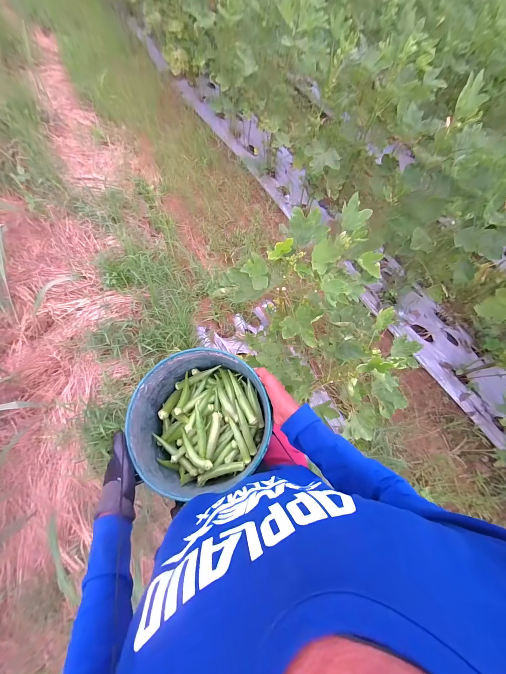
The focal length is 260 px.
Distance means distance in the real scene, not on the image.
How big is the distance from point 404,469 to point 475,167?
1498 mm

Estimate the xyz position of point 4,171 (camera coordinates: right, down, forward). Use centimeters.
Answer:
(-172.0, -114.5, 182.4)

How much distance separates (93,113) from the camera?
6.667 ft

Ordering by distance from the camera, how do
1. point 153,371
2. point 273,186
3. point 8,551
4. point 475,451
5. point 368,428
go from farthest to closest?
1. point 273,186
2. point 475,451
3. point 8,551
4. point 368,428
5. point 153,371

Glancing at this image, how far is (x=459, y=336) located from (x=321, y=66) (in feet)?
5.767

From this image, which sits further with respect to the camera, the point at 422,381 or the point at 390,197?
the point at 422,381

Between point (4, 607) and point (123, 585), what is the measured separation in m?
1.235

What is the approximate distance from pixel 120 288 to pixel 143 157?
1217 millimetres

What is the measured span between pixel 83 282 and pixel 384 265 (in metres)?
1.925

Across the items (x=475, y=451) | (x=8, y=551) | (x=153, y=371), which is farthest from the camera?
(x=475, y=451)

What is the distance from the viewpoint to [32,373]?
4.487ft

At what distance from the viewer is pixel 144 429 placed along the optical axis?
59.1 cm

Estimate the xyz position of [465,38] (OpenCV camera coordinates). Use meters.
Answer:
(1.380, -1.940, 1.711)

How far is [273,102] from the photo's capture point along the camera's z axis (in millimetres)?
1644

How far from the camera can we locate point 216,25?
1.788m

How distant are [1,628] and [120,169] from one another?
2.435 m

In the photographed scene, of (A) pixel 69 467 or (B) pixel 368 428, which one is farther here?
(A) pixel 69 467

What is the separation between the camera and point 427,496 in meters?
1.270

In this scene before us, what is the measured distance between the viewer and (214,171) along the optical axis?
2.097m

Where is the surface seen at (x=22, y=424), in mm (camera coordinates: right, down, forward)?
(-1180, 446, 1348)

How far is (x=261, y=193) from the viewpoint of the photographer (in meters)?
2.013

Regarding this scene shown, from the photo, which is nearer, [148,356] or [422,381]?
[148,356]

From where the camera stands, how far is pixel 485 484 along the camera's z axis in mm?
1415
